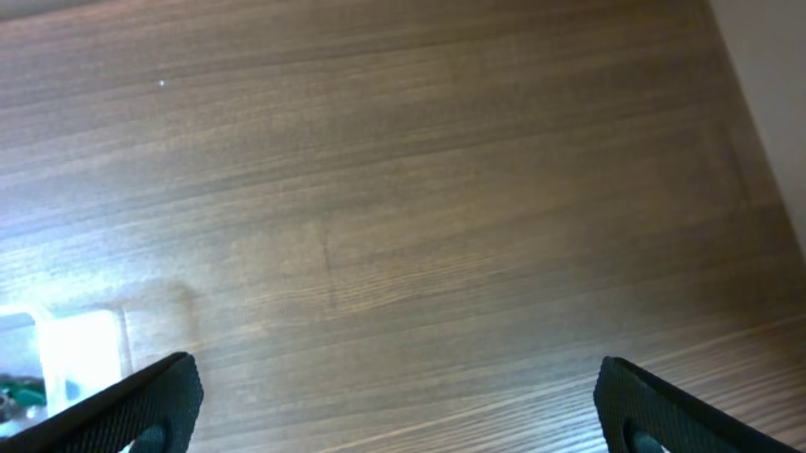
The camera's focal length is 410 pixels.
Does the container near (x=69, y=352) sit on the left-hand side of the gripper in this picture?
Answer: Yes.
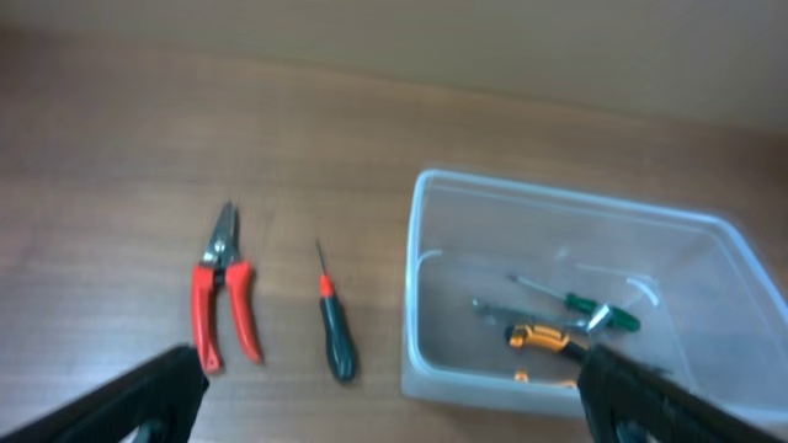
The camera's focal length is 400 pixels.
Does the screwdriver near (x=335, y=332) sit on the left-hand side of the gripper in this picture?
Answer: Yes.
